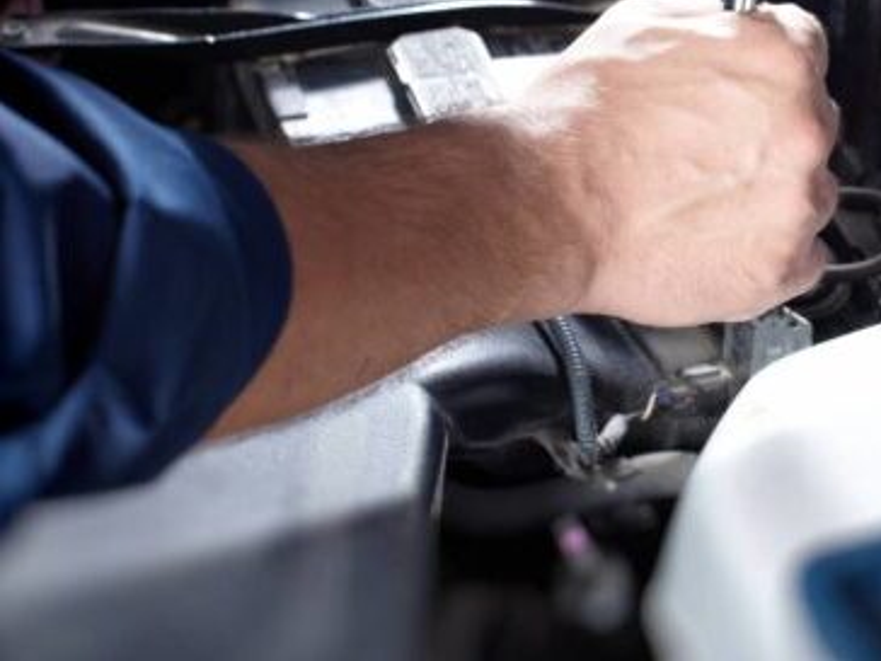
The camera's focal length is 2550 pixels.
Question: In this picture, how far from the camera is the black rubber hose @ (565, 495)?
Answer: Around 0.753 m.

